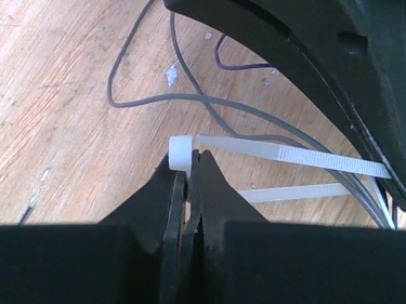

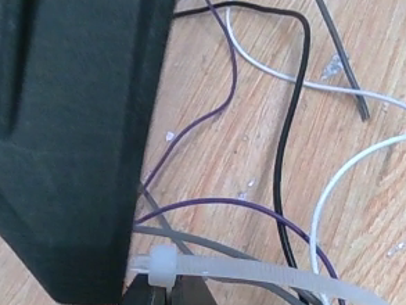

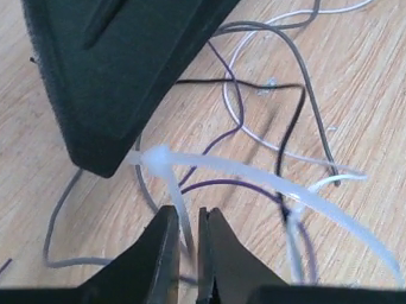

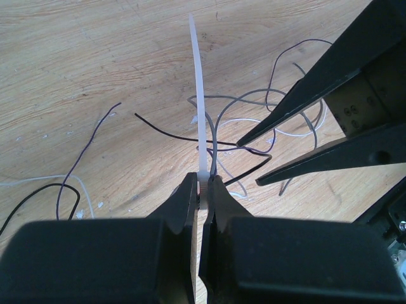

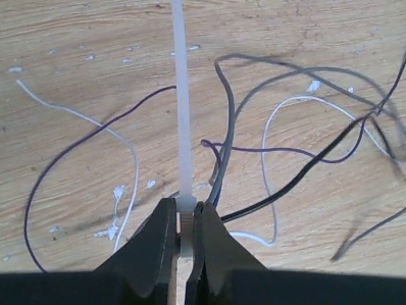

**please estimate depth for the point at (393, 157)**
353 millimetres

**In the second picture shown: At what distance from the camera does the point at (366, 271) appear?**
206 millimetres

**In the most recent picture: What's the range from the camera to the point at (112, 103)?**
291 millimetres

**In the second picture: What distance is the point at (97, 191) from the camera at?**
87 millimetres

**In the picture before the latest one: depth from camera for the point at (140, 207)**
298 millimetres

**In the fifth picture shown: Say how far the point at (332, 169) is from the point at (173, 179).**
135 millimetres

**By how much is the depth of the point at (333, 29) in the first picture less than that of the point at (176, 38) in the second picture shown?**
201 millimetres

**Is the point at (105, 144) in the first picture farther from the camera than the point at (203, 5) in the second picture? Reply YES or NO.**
NO

